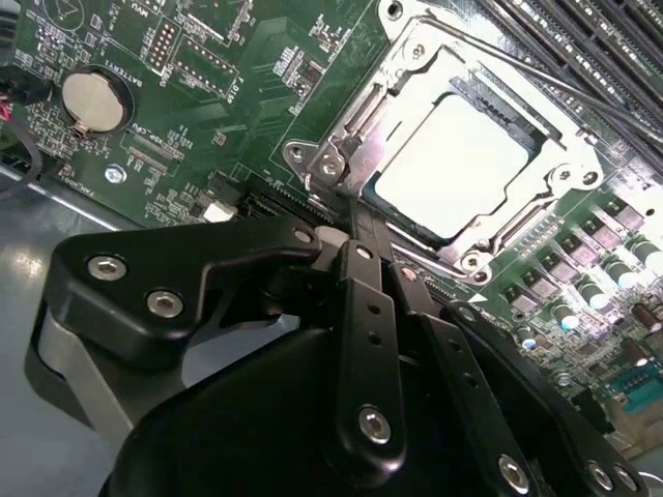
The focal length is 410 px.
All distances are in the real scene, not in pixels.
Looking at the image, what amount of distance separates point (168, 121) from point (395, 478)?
13.5cm

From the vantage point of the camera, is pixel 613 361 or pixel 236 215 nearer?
pixel 236 215

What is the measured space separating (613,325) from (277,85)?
187mm

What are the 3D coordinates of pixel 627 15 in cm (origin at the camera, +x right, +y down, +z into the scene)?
(9.1, -7.1, 12.4)

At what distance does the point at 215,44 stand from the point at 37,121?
0.243ft

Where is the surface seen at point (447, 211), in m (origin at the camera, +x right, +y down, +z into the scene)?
(0.044, -0.013, 0.155)

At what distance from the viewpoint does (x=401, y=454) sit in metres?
0.061

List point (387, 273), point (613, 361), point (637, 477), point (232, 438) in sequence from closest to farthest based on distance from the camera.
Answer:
point (232, 438), point (637, 477), point (387, 273), point (613, 361)

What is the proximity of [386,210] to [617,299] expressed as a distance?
0.387 ft

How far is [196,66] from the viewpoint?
0.450 ft

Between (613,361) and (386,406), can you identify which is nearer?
(386,406)

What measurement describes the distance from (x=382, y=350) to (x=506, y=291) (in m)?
0.123

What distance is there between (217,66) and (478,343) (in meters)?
0.119

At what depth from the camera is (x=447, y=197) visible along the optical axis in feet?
0.496

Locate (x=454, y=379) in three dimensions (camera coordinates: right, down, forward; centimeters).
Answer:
(2.5, 2.6, 8.1)

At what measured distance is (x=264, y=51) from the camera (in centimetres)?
13.4

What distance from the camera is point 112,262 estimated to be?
73 millimetres

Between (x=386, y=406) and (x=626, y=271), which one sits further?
(x=626, y=271)

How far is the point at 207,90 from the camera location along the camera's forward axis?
14.1 cm

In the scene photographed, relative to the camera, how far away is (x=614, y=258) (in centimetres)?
17.3

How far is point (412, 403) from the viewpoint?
0.080m

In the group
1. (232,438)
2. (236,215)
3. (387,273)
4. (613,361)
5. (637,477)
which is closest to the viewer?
(232,438)

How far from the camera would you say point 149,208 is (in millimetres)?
166
